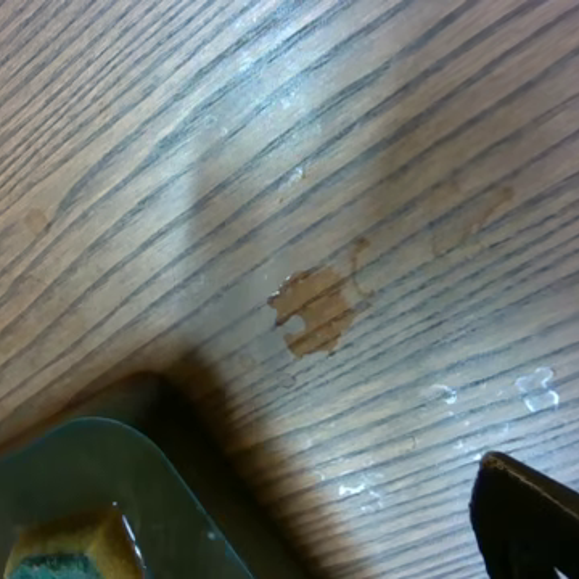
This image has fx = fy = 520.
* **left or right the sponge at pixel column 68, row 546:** Left.
